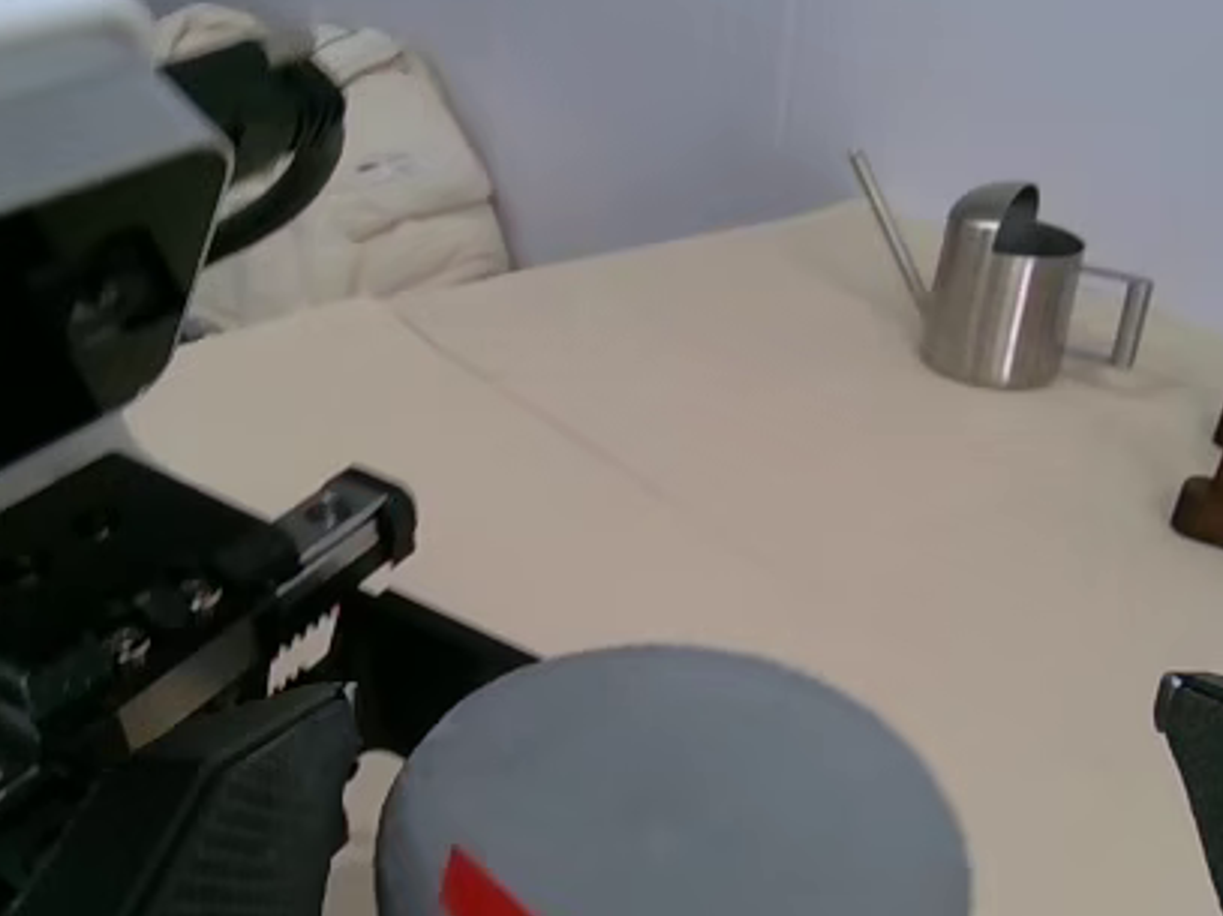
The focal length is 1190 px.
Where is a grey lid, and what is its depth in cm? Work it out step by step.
Position in the image: (710, 815)
Endpoints: (380, 900), (969, 900)
Apparent size = 969 − 380 = 589 px
Physical size ≈ 5.2 cm
Depth = focal length × physical size / apparent size = 1190 × 5.2 / 589 = 10.5 cm
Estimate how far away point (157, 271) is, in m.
0.12
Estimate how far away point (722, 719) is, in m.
0.12
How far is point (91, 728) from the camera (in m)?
0.12
